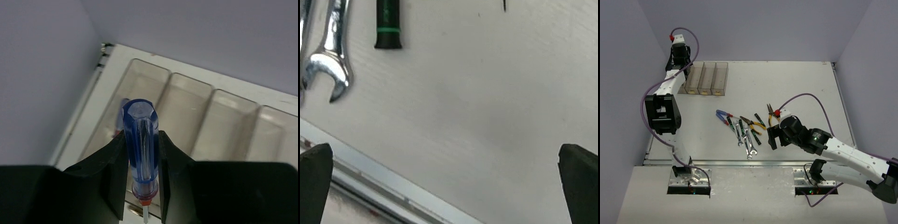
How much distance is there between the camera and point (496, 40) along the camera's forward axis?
266 millimetres

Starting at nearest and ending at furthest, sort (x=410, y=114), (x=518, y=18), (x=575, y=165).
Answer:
(x=575, y=165), (x=518, y=18), (x=410, y=114)

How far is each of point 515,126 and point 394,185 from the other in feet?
0.34

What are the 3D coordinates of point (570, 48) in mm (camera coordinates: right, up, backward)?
(84, 44, -260)

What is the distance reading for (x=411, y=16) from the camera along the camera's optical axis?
27.1cm

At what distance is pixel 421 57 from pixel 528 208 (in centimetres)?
13.6

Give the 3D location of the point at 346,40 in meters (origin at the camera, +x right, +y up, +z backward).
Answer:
(-0.076, 0.053, -0.280)

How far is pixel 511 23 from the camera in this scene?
263 millimetres

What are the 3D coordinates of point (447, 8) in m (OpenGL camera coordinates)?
(-0.001, 0.074, -0.266)

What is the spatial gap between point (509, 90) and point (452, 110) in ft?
0.14

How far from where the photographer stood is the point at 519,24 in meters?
0.26

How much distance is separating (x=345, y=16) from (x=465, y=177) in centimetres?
14.8

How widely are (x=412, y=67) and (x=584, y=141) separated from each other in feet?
0.44

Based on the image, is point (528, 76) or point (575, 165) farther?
point (528, 76)

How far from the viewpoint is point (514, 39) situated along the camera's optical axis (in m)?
0.26

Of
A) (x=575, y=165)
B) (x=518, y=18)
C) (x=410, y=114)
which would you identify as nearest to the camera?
(x=575, y=165)

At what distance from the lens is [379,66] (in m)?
0.28

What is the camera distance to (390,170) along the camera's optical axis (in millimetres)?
292

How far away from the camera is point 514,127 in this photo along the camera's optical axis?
27.4 centimetres

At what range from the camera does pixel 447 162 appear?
285mm

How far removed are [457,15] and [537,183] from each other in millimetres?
134

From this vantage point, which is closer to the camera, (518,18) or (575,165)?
(575,165)

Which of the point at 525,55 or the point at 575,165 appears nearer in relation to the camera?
the point at 575,165
